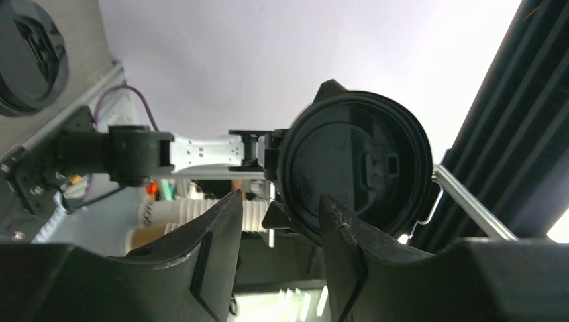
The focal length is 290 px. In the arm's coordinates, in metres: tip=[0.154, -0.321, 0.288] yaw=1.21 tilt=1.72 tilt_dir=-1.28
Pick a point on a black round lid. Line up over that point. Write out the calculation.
Black round lid: pixel (356, 157)
Spot straight below the gripper: (279, 197)
Offset right in the image ≈ -0.016 m (measured in the arm's xy plane; from this camera angle, the point appears right of the landing spot)
Offset up in the image ≈ -0.016 m (measured in the arm's xy plane; from this camera angle, the point appears above the landing spot)
Image right, in the arm's axes = (cos(yaw), sin(yaw)) = (cos(1.21), sin(1.21)) = (0.353, 0.936)
Image up, in the arm's axes = (-sin(yaw), cos(yaw)) = (-0.936, 0.353)
Move = offset right × image right + offset up × image up = -0.016 × (0.353, 0.936) + (-0.016) × (-0.936, 0.353) = (0.009, -0.021) m
Target = tip + move = (0.154, -0.321) + (0.009, -0.021) = (0.163, -0.342) m
Distance to move = √(0.009² + (-0.021)²) = 0.023 m
Already lined up (within 0.02 m)? 0.023 ≥ 0.02, so no
